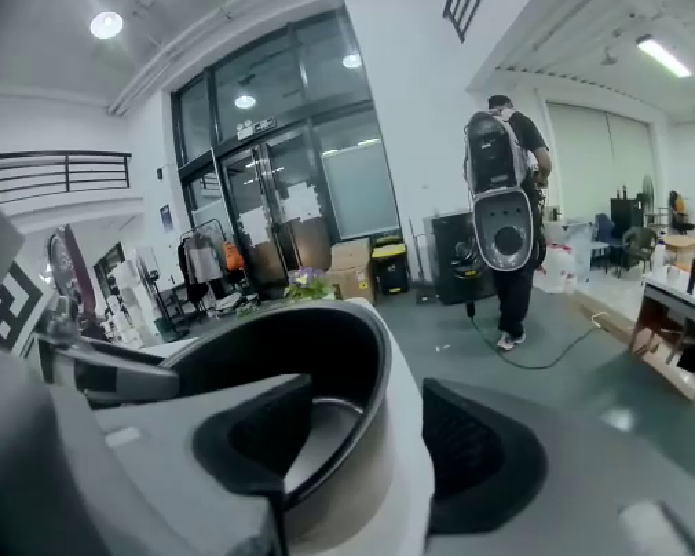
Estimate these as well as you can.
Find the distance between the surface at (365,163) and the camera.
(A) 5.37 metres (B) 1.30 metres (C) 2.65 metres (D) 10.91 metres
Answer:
C
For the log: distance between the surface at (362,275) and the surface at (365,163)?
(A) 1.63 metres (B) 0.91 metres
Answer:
A
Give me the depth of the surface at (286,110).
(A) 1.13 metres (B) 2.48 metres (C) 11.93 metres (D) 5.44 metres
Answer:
B
